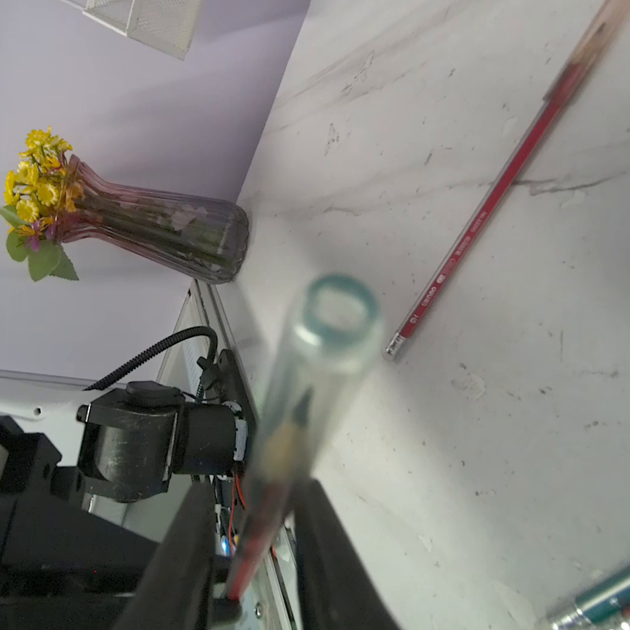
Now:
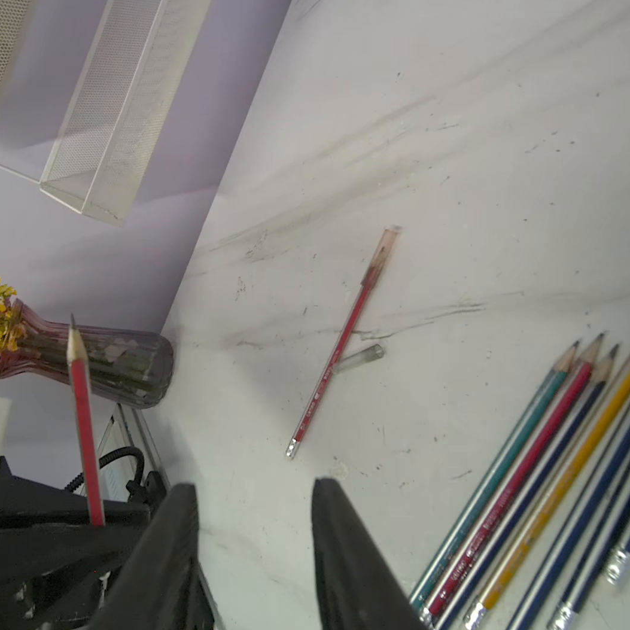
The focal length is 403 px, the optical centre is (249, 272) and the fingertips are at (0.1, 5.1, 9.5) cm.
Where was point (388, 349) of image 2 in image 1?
[584, 205]
